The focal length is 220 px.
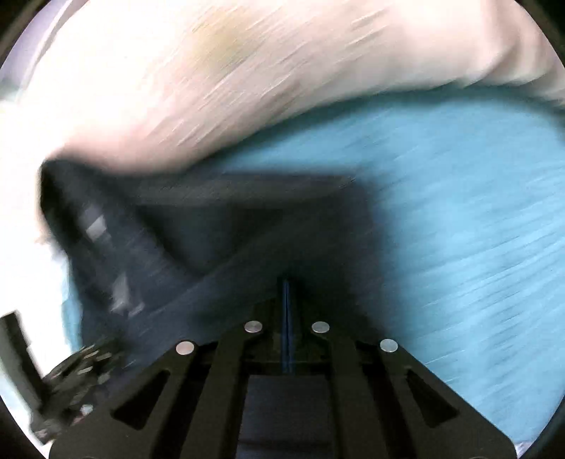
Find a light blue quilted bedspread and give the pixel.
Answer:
[458,212]

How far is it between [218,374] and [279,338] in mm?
29

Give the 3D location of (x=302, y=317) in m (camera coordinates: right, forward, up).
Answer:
(0.009, 0.088, -0.037)

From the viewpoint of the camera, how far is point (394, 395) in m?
0.044

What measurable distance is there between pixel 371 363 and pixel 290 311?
0.042 metres

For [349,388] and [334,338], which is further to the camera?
[334,338]

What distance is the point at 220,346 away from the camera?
68 millimetres

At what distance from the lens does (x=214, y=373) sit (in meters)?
0.055

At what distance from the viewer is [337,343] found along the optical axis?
0.070 metres

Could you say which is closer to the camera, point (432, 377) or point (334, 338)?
point (432, 377)

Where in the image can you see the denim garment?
(247, 229)

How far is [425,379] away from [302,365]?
0.044m

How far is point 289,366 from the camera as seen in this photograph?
0.066 meters

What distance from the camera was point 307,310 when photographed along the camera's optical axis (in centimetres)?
9.4

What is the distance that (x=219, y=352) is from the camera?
6.5 cm

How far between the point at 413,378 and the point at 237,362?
2.39 inches

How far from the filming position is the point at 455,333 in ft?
0.302

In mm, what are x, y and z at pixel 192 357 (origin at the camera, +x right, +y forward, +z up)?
(-31, 62, -44)
